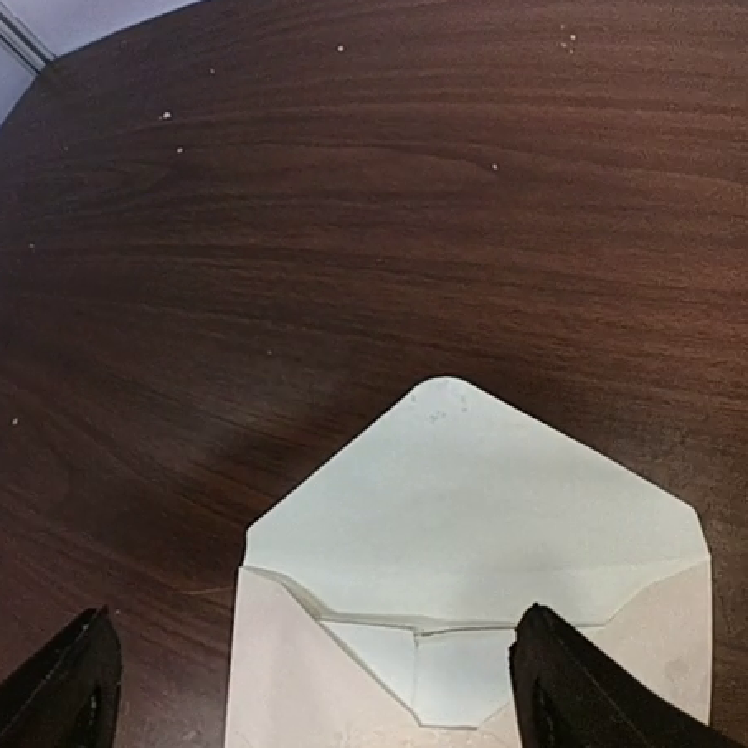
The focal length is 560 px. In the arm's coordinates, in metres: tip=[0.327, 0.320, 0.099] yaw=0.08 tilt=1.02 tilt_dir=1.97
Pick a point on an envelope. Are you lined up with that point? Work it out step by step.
Envelope: at (392, 575)
Going straight down, the gripper lands at: (440, 640)
Gap right in the image ≈ -0.015 m
Gap up in the image ≈ 0.023 m
Image right, in the arm's axes = (cos(yaw), sin(yaw)) = (cos(0.08), sin(0.08)) = (0.997, 0.080)
Image up, in the arm's axes = (-sin(yaw), cos(yaw)) = (-0.080, 0.997)
Move = gap right · image right + gap up · image up = -0.015 · (0.997, 0.080) + 0.023 · (-0.080, 0.997) = (-0.017, 0.022) m
Target = tip + move = (0.327, 0.320) + (-0.017, 0.022) = (0.310, 0.342) m
Length of the move = √((-0.017)² + 0.022²) = 0.028 m
Lined up (within 0.02 m)? 0.028 ≥ 0.02, so no
